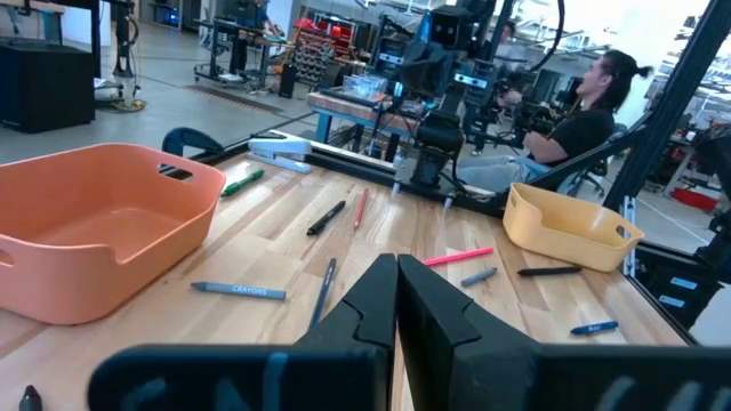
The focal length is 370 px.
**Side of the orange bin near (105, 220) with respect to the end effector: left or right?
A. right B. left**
B

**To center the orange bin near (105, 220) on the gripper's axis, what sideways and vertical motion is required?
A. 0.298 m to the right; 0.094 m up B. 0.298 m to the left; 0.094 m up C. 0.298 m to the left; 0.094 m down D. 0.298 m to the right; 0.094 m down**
C

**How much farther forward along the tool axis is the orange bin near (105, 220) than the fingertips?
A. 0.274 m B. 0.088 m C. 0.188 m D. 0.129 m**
A

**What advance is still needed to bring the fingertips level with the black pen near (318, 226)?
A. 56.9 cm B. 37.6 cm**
B

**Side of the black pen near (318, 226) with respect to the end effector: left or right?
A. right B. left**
B

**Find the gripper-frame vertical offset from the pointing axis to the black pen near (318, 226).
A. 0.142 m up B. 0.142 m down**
B

